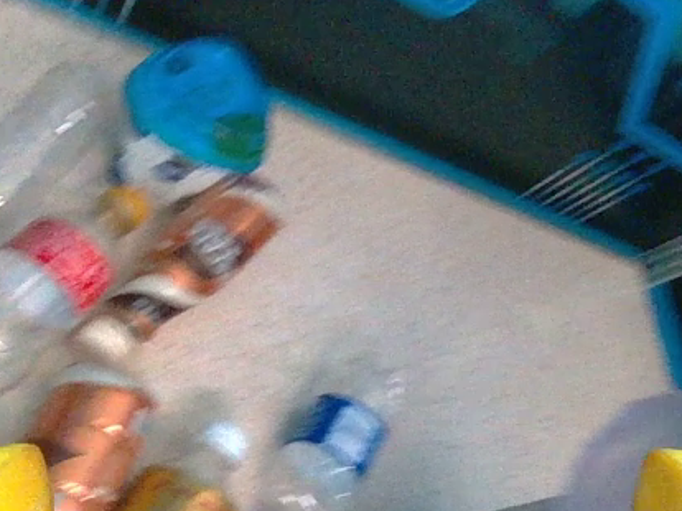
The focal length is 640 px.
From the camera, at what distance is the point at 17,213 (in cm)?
37.2

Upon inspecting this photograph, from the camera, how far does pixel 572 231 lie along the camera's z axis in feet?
2.708

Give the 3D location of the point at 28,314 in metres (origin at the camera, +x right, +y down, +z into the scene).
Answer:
(-0.166, 0.031, 0.337)

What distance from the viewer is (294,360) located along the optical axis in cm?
49.1

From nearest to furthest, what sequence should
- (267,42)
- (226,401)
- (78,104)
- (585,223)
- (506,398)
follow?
(78,104), (226,401), (267,42), (506,398), (585,223)

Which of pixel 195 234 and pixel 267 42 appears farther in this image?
pixel 267 42

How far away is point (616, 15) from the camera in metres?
0.554

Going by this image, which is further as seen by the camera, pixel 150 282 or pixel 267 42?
pixel 267 42

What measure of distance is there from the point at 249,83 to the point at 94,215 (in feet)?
0.453

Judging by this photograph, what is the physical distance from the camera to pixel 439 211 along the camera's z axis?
673mm

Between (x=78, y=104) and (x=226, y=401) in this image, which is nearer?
(x=78, y=104)

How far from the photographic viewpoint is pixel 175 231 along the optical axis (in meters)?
0.421

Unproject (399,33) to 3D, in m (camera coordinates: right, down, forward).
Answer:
(0.052, -0.196, 0.565)

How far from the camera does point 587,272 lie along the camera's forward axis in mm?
801

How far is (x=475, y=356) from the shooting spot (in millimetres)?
613

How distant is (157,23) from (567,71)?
0.380 m

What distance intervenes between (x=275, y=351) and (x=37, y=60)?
0.279 m

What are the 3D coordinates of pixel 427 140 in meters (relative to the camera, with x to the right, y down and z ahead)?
(0.093, -0.124, 0.693)

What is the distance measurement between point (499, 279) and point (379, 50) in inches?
10.72

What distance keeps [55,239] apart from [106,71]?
0.196 m

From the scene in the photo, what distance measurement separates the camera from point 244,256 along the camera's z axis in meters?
0.441

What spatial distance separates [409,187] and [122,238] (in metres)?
0.314

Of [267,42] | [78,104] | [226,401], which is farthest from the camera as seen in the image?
[267,42]
